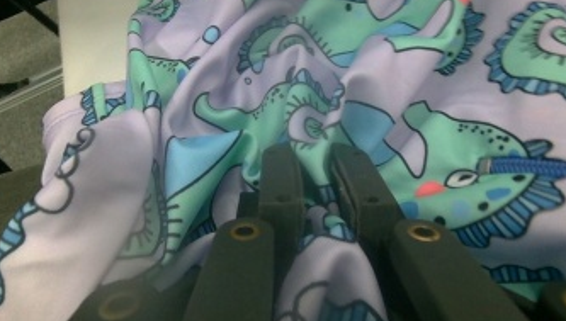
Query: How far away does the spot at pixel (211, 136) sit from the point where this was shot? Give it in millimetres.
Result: Approximately 113 millimeters
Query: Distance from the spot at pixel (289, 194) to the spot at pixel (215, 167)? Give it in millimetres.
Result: Approximately 31 millimeters
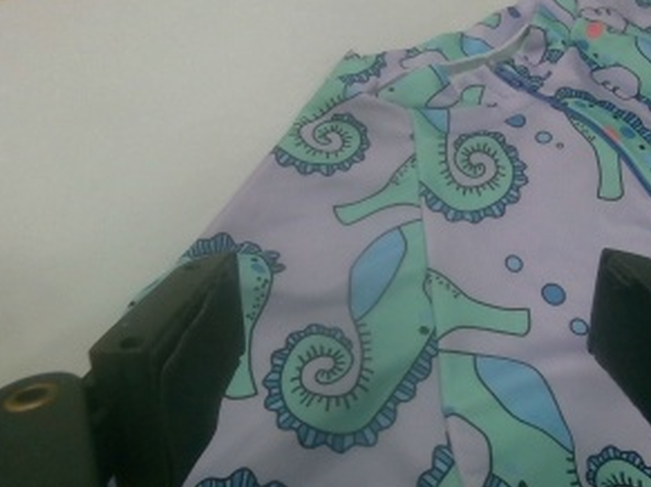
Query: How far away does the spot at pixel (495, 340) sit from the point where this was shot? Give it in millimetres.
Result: Approximately 150 millimeters
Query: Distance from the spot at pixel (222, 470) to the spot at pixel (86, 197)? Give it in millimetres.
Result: Approximately 114 millimeters
